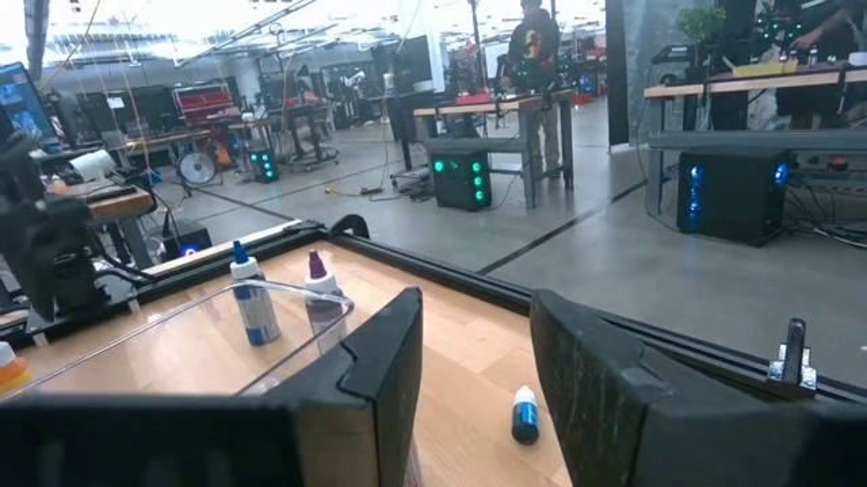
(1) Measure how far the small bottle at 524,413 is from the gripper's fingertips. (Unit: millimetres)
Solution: 232 millimetres
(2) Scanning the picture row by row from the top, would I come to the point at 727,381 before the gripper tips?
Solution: no
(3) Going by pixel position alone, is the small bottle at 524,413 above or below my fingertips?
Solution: below
